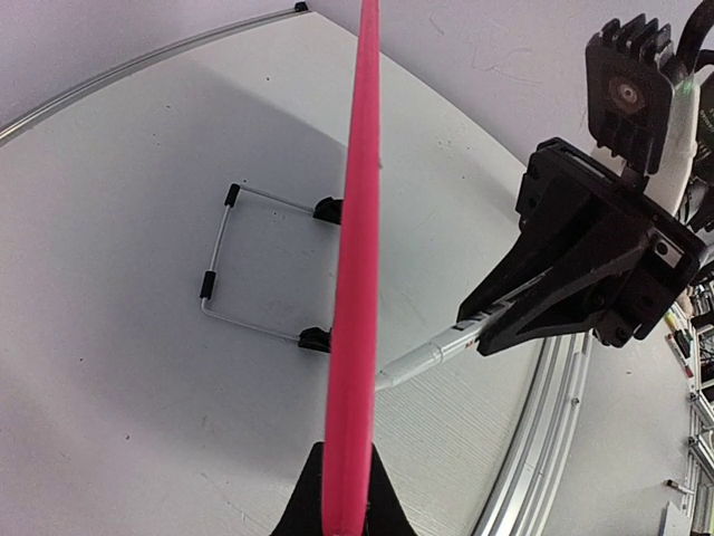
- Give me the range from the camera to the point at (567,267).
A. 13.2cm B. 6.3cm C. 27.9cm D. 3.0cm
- A.
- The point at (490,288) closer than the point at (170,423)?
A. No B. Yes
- B.
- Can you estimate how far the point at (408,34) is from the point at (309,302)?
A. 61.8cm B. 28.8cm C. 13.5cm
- A.
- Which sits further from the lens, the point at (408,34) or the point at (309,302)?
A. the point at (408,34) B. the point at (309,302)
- A.
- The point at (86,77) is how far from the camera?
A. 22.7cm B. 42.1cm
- B.
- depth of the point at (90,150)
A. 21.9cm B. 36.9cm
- B.
